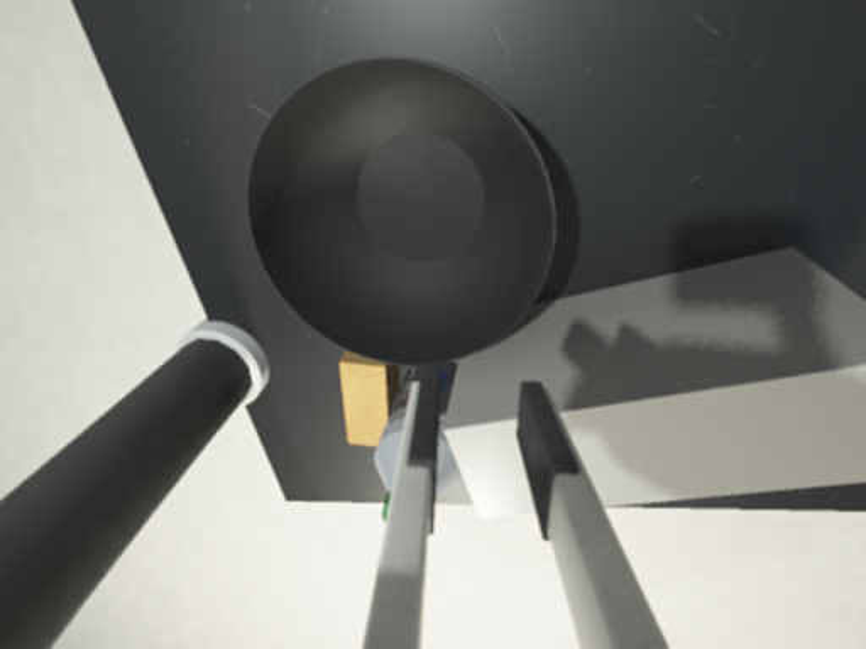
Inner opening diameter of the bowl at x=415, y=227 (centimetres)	19.6 cm
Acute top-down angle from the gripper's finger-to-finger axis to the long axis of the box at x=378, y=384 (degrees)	89°
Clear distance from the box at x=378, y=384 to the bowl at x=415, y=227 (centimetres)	3.2 cm
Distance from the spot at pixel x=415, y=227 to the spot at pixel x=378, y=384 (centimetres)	13.4 cm
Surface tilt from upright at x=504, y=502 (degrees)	90°
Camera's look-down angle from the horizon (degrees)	59°
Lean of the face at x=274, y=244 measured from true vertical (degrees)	8°
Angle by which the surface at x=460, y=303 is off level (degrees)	51°
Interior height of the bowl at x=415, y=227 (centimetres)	8.2 cm
